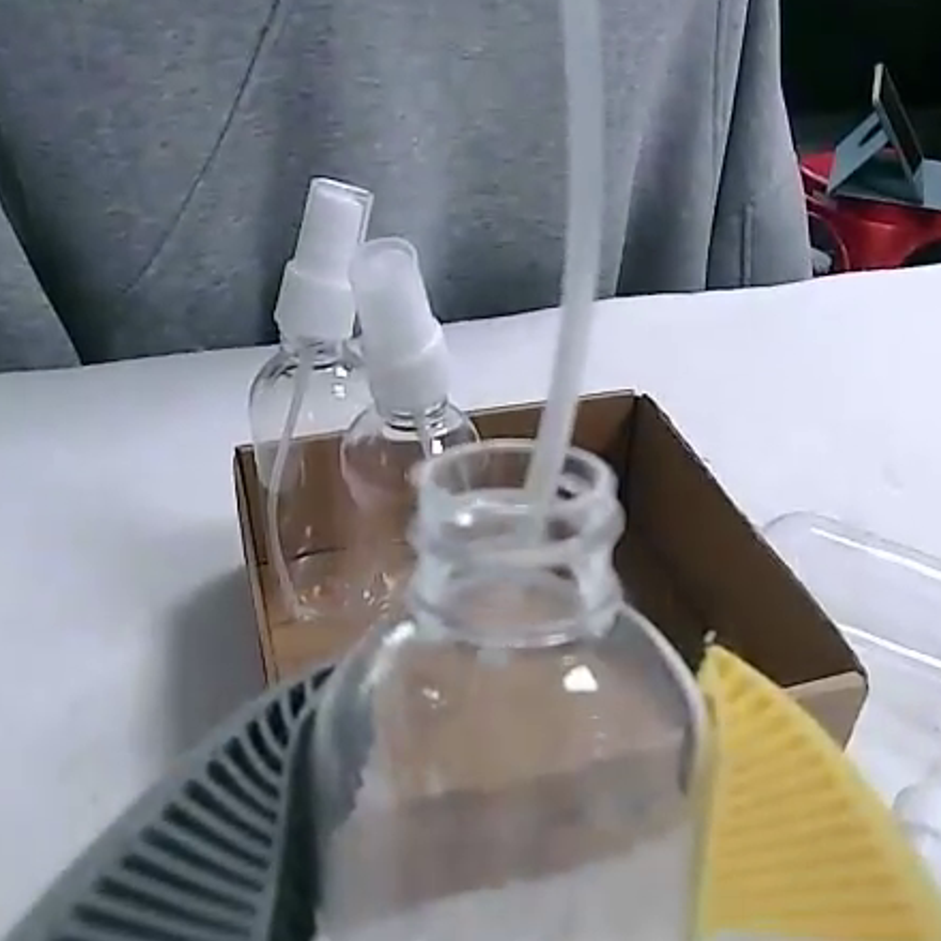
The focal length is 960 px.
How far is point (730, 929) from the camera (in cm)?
10.3
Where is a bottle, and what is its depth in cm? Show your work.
Pixel: (507, 745)
Edges: (315, 716), (704, 716)
Apparent size = 704 - 315 = 389 px
Real size ~ 5.2 cm
Depth = focal length * real size / apparent size = 960 * 5.2 / 389 = 12.8 cm
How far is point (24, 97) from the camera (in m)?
0.424
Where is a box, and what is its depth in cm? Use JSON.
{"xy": [698, 569], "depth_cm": 33.7}
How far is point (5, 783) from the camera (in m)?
0.285
